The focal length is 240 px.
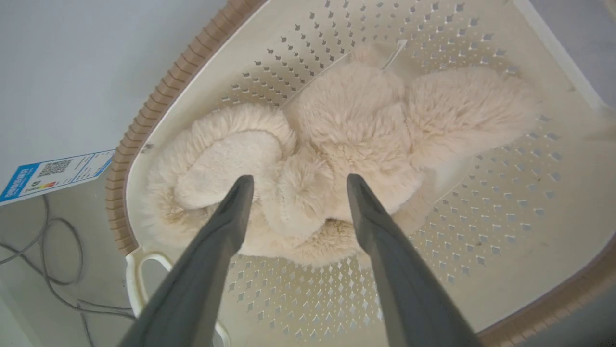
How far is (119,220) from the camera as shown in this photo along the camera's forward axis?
166 millimetres

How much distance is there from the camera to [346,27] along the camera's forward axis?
17.9 centimetres

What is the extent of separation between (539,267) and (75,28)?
32.1 centimetres

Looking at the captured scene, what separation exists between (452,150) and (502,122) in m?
0.031

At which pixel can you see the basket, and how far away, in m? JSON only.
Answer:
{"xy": [481, 202], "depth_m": 0.199}

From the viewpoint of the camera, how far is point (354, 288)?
9.09 inches

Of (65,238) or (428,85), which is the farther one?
(65,238)

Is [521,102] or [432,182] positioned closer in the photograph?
[521,102]

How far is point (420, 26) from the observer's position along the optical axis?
17.4 cm

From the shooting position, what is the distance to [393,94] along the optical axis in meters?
0.151

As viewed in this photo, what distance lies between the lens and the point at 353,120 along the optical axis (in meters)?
0.152

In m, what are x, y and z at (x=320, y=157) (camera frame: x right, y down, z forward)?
(0.011, -0.007, 0.158)

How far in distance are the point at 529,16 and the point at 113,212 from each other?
0.278 metres

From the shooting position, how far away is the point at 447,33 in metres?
0.160

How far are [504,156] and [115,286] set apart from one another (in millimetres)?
609

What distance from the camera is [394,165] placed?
15.3 cm

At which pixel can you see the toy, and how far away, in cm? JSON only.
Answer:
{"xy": [356, 125], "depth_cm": 15.1}

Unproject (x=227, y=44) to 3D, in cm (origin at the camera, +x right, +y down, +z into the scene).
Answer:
(-4.5, -7.4, 13.7)

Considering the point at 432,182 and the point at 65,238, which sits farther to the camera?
the point at 65,238
